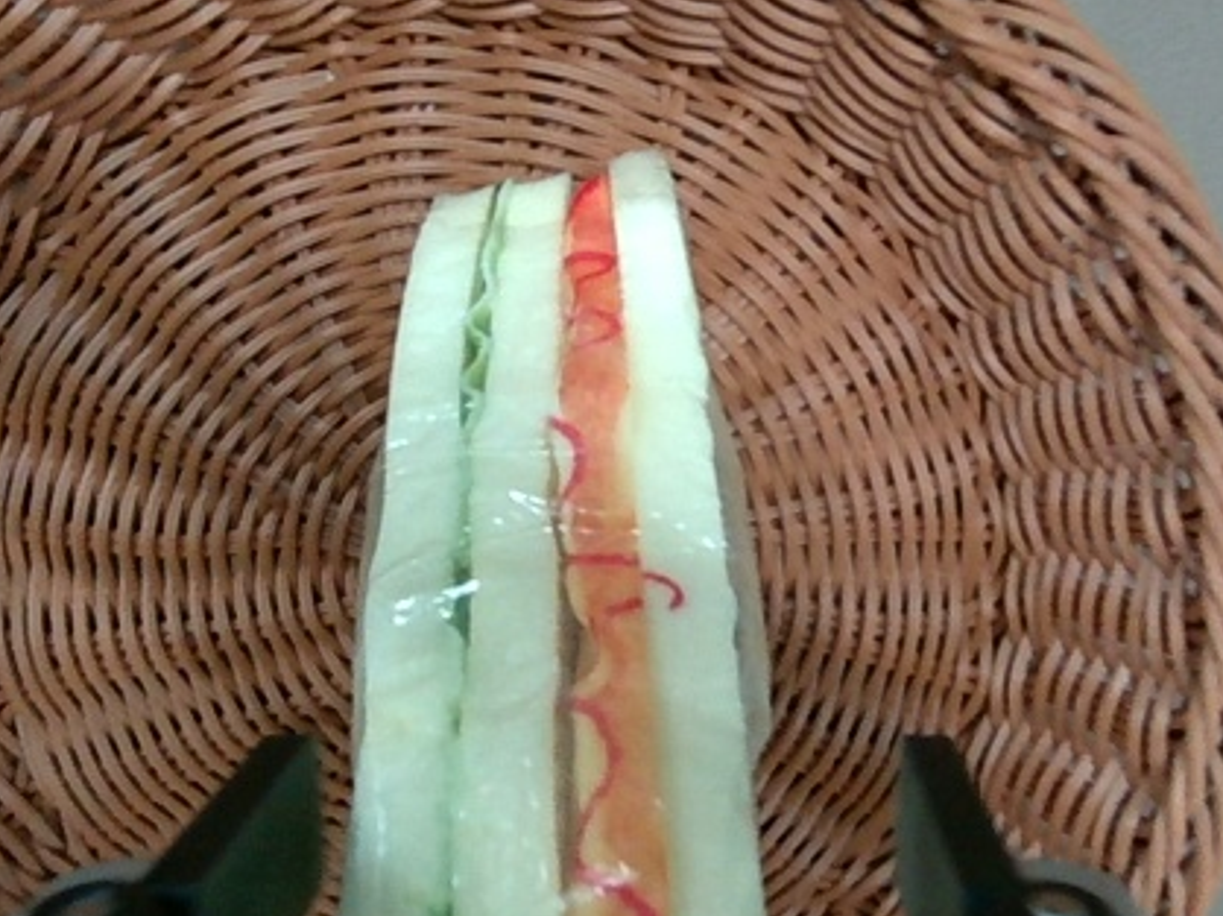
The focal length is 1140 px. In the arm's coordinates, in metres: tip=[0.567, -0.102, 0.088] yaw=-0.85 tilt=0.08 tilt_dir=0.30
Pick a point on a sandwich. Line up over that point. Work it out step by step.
Sandwich: at (563, 659)
Spot straight below the gripper: (617, 770)
Offset right in the picture: about -0.006 m
Offset up in the picture: about 0.020 m
Picture right, in the arm's axes = (cos(yaw), sin(yaw)) = (cos(-0.85), sin(-0.85)) = (0.660, -0.751)
Picture up, in the arm's axes = (-sin(yaw), cos(yaw)) = (0.751, 0.660)
Move = offset right * picture right + offset up * picture up = -0.006 * (0.660, -0.751) + 0.020 * (0.751, 0.660) = (0.011, 0.018) m
Target = tip + move = (0.567, -0.102) + (0.011, 0.018) = (0.578, -0.084) m
Distance to move = sqrt(0.011^2 + 0.018^2) = 0.021 m
Lined up to begin with (within 0.02 m)? 0.021 >= 0.02, so no
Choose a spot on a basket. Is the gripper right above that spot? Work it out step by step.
Basket: at (987, 276)
Spot straight below the gripper: (617, 770)
Offset right in the picture: about 0.071 m
Offset up in the picture: about 0.071 m
Picture right, in the arm's axes = (cos(yaw), sin(yaw)) = (cos(-0.85), sin(-0.85)) = (0.660, -0.751)
Picture up, in the arm's axes = (-sin(yaw), cos(yaw)) = (0.751, 0.660)
Move = offset right * picture right + offset up * picture up = 0.071 * (0.660, -0.751) + 0.071 * (0.751, 0.660) = (0.100, -0.006) m
Target = tip + move = (0.567, -0.102) + (0.100, -0.006) = (0.667, -0.108) m
Distance to move = sqrt(0.100^2 + (-0.006)^2) = 0.100 m
Lined up (within 0.02 m)? 0.100 >= 0.02, so no
